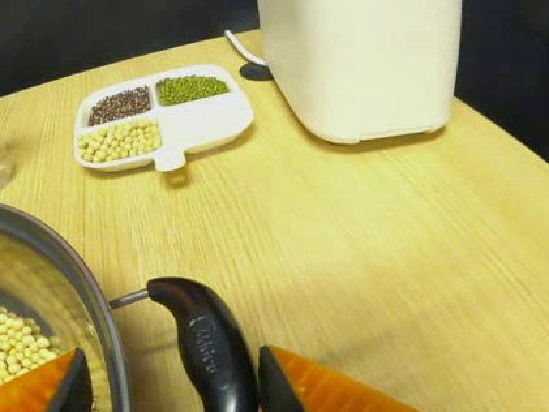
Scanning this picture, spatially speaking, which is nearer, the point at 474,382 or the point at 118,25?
the point at 474,382

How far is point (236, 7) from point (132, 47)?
6.63 inches

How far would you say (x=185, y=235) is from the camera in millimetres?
245

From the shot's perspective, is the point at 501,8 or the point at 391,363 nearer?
the point at 391,363

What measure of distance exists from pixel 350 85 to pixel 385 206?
87 millimetres

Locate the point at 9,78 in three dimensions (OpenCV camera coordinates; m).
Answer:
(-0.366, -0.204, 0.473)

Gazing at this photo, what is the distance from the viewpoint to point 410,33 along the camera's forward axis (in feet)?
0.741

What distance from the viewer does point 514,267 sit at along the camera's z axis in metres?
0.208

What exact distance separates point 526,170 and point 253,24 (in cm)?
46.5

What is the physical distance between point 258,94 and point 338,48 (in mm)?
144

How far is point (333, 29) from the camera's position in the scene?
223mm

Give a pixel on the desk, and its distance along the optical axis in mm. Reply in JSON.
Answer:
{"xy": [441, 271], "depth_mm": 212}

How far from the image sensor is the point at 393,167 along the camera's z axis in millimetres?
279

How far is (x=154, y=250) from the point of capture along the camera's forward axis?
235mm

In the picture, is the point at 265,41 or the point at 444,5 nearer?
the point at 444,5

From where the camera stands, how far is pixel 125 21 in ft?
1.615

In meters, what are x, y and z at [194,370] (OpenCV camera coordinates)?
(-0.022, 0.059, 0.119)

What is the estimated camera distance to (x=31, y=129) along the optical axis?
358 mm
